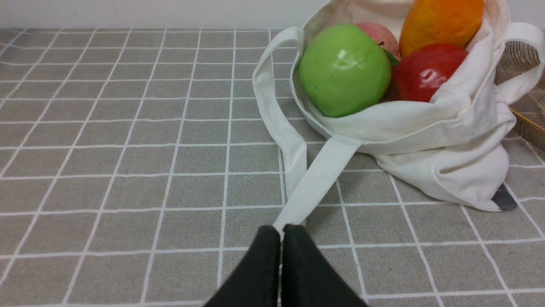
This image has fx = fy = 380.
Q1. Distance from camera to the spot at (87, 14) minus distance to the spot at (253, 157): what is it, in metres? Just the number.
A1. 0.171

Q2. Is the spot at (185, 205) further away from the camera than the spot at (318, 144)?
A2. No

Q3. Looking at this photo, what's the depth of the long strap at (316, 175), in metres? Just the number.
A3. 0.289

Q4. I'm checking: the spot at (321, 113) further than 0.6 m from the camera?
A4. No

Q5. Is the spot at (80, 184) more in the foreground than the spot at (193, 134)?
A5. Yes

